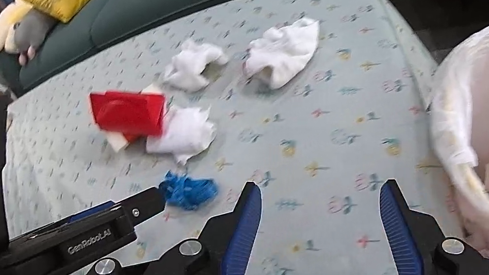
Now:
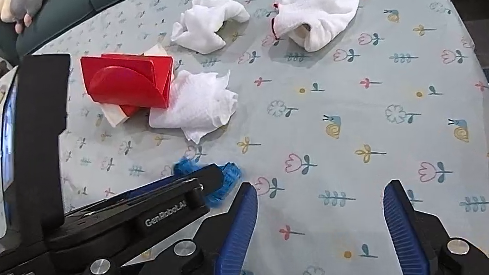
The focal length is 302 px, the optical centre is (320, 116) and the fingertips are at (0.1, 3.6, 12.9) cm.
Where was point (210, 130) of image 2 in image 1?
[194, 154]
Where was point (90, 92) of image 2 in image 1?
[98, 122]
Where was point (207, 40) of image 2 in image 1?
[193, 80]
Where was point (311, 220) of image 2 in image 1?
[268, 222]
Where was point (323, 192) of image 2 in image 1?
[279, 200]
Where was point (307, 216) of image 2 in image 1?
[266, 218]
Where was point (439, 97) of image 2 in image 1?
[377, 121]
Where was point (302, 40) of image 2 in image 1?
[268, 79]
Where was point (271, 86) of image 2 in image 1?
[243, 118]
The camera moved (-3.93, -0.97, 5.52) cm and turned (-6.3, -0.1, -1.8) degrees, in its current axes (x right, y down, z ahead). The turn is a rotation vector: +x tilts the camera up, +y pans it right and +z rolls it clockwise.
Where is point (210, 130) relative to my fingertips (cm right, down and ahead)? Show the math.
Same point in image 1: (194, 154)
Lens distortion: too large to triangulate
Estimated depth ~ 24.3 cm
Right of the camera ~ -9.3 cm
Down from the camera ~ 1.2 cm
From the fingertips = (right, down, depth) - fingertips = (-9.3, 1.2, 24.3) - (0.1, 3.6, 12.9) = (-9.4, -2.4, 11.4) cm
Is that point where the fingertips would close? no
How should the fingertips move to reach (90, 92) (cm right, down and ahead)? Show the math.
Same point in image 1: (98, 122)
Lens distortion: too large to triangulate
Estimated depth ~ 23.3 cm
Right of the camera ~ -22.6 cm
Down from the camera ~ -2.3 cm
From the fingertips = (right, down, depth) - fingertips = (-22.6, -2.3, 23.3) - (0.1, 3.6, 12.9) = (-22.7, -5.9, 10.4) cm
Is that point where the fingertips would close? no
